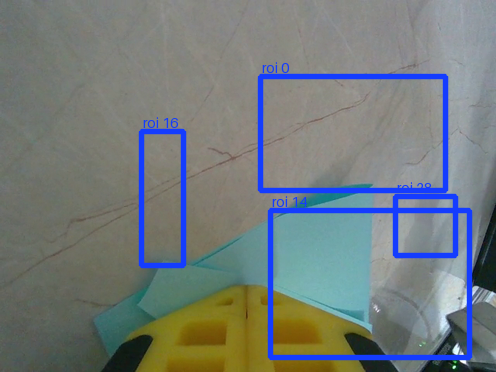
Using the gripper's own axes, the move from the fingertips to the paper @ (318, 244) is 1.0 inches to the right, 0.3 inches up and 0.7 inches forward.
